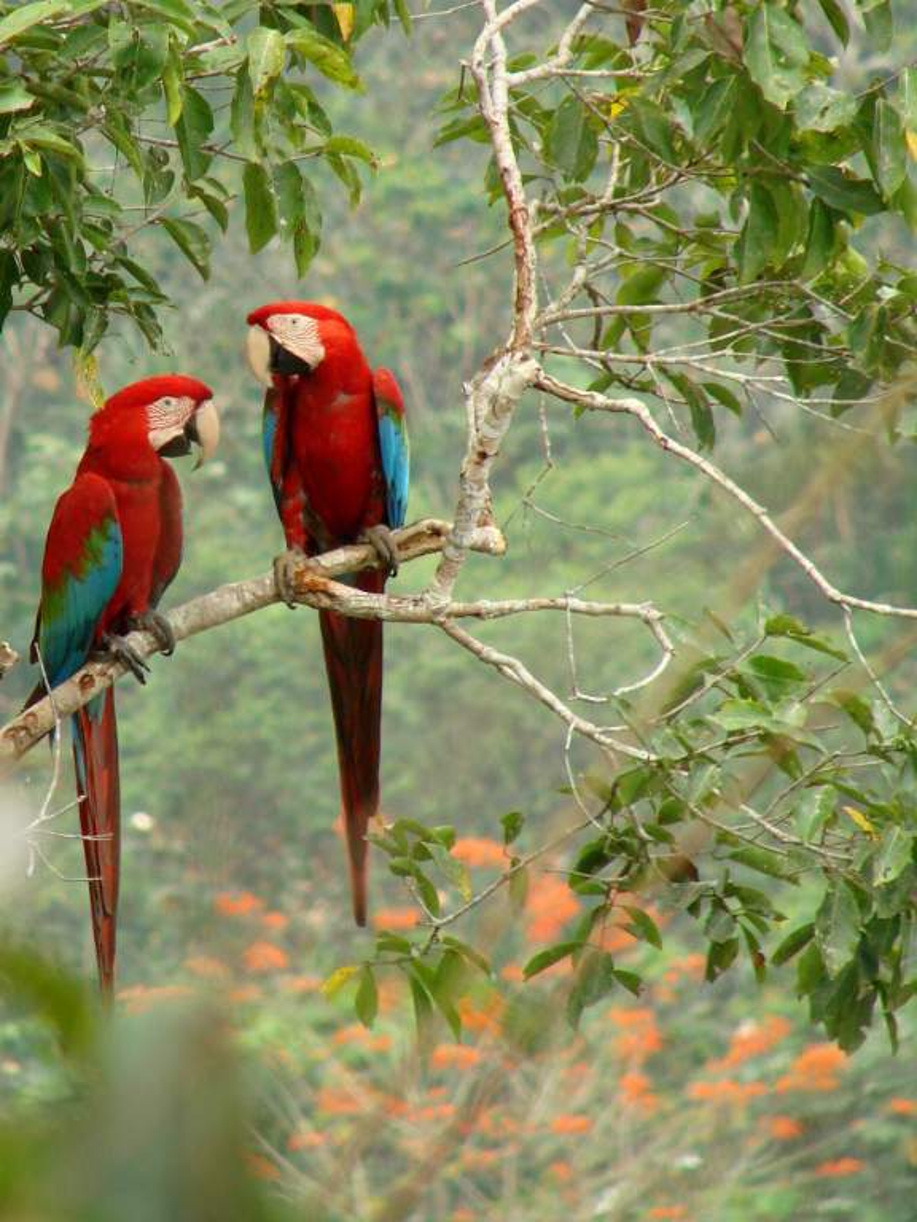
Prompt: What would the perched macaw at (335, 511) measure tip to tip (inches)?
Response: I'd say 36.3 in.

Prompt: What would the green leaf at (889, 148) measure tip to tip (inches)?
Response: I'd say 4.3 in.

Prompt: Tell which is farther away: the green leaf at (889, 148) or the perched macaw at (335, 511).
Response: That's the perched macaw.

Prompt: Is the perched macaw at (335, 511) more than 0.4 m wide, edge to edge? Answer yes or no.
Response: no

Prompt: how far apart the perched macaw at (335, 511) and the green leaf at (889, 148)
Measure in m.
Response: 1.195 m or so.

